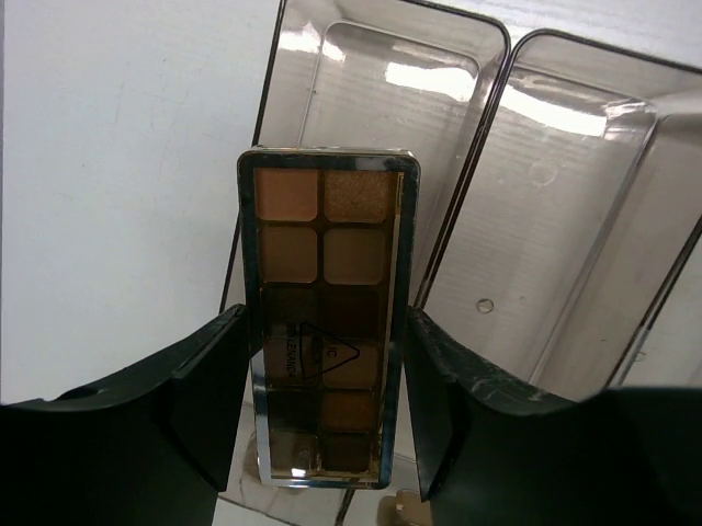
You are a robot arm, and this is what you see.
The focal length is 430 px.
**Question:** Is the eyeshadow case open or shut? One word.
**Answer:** Shut

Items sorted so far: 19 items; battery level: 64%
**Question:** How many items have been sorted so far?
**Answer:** 19 items

**Question:** does the point at (473, 229) sit further than 9.4 cm away from the lens
(yes/no)
**Answer:** Yes

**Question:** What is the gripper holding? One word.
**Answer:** Palette

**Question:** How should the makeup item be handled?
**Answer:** Grip it gently by its sides and avoid dropping it, so the powders don't crack.

